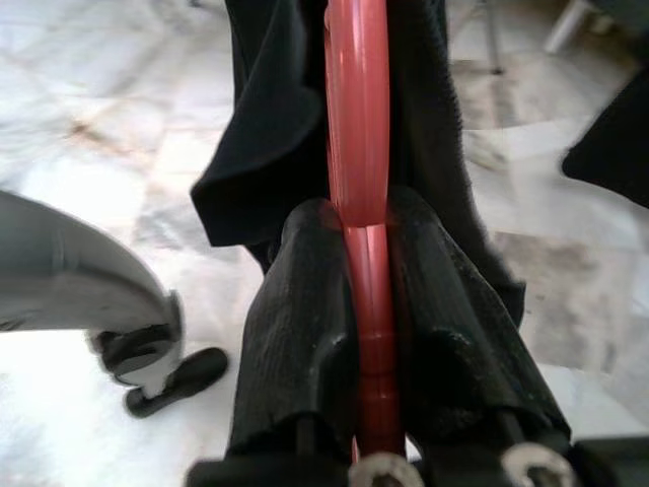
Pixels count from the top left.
**Looking at this photo, is the surface at (604, 219) or the surface at (364, 124) farther from where the picture was taken?**
the surface at (604, 219)

**What distance separates the surface at (114, 444) from the camera in inches?**
approx. 26.7in

**I'd like the distance from the camera to the surface at (27, 241). In inches, please.**
approx. 9.8in

**Would you say the surface at (173, 209) lies more than 84in from where the camera is?**
no

**Quick one: depth of the surface at (566, 280) in inches?**
approx. 35.0in

**If you stretched a string from the surface at (173, 209) straight to the surface at (55, 186), how long would it be in inches?**
approx. 11.2in

